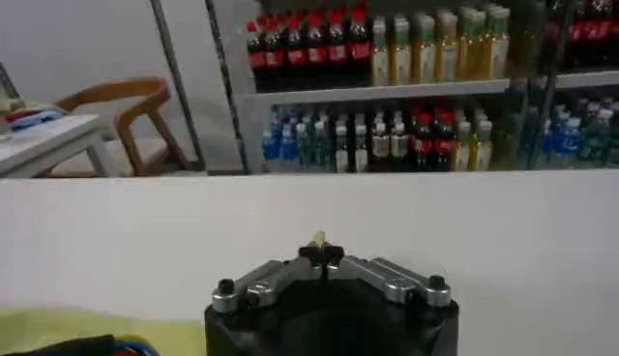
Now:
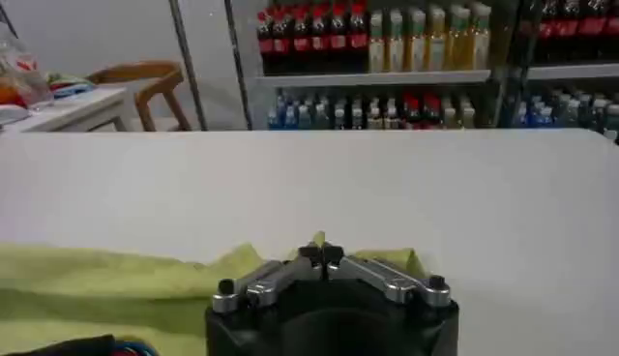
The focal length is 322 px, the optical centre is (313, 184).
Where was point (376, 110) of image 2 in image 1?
[382, 126]
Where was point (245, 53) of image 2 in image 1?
[234, 68]
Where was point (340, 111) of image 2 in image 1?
[342, 129]
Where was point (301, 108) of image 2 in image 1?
[298, 127]
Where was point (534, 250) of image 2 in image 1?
out of view
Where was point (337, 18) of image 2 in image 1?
[335, 27]
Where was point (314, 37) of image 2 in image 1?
[311, 48]
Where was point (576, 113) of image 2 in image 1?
[608, 124]
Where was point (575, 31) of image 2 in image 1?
[607, 32]
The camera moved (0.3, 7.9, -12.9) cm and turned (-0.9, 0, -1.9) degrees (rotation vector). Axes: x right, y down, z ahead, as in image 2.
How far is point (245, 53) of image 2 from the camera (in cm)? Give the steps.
Same point in image 1: (234, 68)
Lens distortion: small
Corrected for the turn = (234, 68) rotated by (0.9, 0, 1.9) degrees = (238, 60)
Shift in x = 238 - 245 = -7 px, too small to triangulate
Depth ≈ 122.5 cm
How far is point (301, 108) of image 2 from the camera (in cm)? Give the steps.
Same point in image 1: (298, 127)
Lens distortion: small
Corrected for the turn = (298, 127) rotated by (0.9, 0, 1.9) degrees = (300, 121)
Shift in y = 121 - 108 = 13 px
Pixels from centre = 121 - 184 = -63 px
Depth = (focal length * move down - pixels from centre * move ahead) / shift = (322 * 7.9 - (-63) * (-12.9)) / 13 = (2543.8 - 812.7) / 13 = 1731.1 / 13 = 133.2 cm
